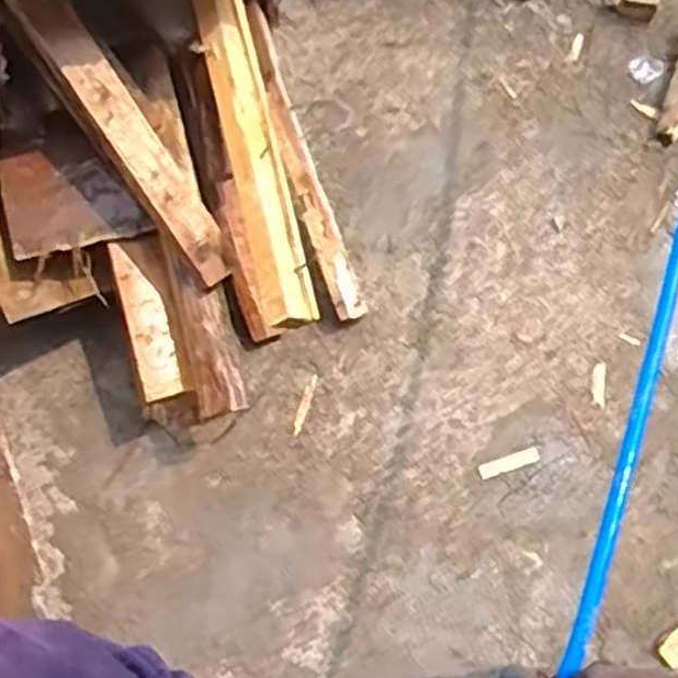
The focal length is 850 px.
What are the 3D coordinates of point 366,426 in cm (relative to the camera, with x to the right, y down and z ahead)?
(4.9, 15.4, 149.5)

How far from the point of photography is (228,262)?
1.23 metres

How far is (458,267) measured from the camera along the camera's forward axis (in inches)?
62.56

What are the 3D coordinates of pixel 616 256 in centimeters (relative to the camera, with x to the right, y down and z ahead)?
(51.1, -15.3, 158.8)

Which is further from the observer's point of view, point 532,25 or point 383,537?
point 532,25

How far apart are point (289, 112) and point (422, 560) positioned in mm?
801

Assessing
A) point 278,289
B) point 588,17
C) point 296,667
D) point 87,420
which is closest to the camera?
point 278,289

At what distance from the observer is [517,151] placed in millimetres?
1691

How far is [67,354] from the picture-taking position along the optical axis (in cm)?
153.7

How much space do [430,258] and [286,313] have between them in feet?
1.77

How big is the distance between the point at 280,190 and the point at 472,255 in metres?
0.56

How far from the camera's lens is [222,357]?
4.115ft

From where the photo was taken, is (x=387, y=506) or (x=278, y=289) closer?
(x=278, y=289)

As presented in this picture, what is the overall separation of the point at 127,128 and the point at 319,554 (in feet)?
2.43

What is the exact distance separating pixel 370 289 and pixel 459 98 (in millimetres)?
463

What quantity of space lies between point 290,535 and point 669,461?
2.133 ft

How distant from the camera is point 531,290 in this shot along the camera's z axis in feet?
5.15

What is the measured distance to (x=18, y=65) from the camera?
3.758ft

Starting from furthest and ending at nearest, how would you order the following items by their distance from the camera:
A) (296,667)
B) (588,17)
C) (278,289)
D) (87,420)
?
(588,17) > (87,420) > (296,667) > (278,289)

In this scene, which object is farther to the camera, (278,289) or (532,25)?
(532,25)

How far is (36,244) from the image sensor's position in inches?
50.87

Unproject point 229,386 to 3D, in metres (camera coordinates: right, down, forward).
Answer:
(-0.162, 0.071, 1.255)

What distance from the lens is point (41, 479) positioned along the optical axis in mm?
1484
